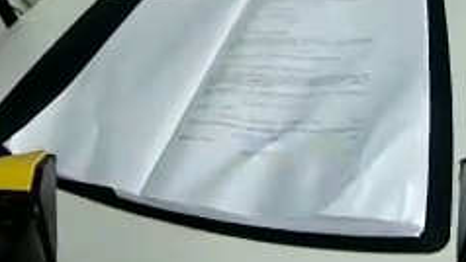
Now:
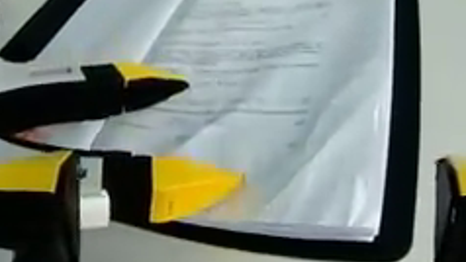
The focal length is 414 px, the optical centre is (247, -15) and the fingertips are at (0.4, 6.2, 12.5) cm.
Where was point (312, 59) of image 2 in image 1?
[360, 88]
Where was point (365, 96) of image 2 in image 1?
[408, 117]
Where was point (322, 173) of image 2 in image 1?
[377, 180]
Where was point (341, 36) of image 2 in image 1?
[384, 68]
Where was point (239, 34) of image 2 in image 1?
[291, 61]
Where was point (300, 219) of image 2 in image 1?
[360, 217]
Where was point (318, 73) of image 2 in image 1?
[366, 99]
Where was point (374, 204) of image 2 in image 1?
[421, 205]
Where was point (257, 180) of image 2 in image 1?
[318, 187]
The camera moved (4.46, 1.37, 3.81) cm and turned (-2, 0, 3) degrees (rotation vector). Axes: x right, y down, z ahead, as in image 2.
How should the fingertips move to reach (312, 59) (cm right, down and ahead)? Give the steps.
Match in image 1: (360, 88)
Lens distortion: too large to triangulate
Depth ≈ 24.3 cm
Right of the camera ≈ 3.9 cm
Down from the camera ≈ 4.5 cm
Offset = (right, down, depth) - fingertips = (3.9, 4.5, 24.3) - (0.4, 6.2, 12.5) = (3.5, -1.7, 11.8) cm
Is that point where the fingertips would close? no
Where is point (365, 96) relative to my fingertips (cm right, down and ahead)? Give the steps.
Match in image 1: (408, 117)
Lens distortion: too large to triangulate
Depth ≈ 20.1 cm
Right of the camera ≈ 6.0 cm
Down from the camera ≈ 5.7 cm
Offset = (right, down, depth) - fingertips = (6.0, 5.7, 20.1) - (0.4, 6.2, 12.5) = (5.6, -0.5, 7.6) cm
Is that point where the fingertips would close? no
